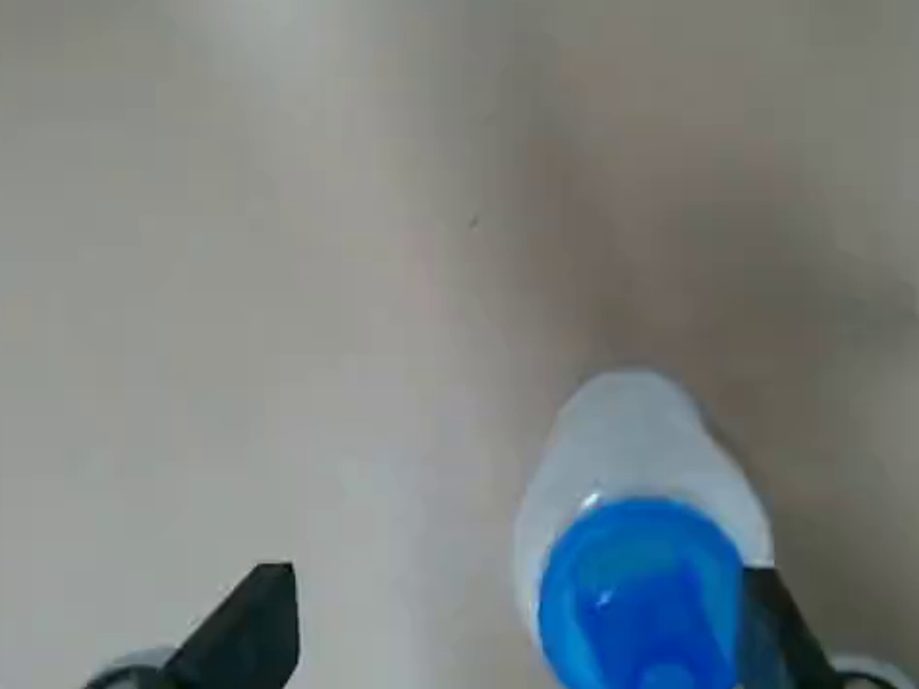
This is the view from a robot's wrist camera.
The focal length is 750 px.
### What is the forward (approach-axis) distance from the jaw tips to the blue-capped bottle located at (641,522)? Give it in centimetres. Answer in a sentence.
Looking down the gripper's axis, the fingertips are behind the blue-capped bottle located at (641,522) by 4.1 cm.

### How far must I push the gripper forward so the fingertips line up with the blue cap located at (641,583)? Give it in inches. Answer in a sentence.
To be level with the blue cap located at (641,583), the gripper must still advance 1.2 in.

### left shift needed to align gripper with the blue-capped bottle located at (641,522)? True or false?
False

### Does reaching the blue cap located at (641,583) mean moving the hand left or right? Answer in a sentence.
To bring the tool in line with the blue cap located at (641,583), nudge it right.

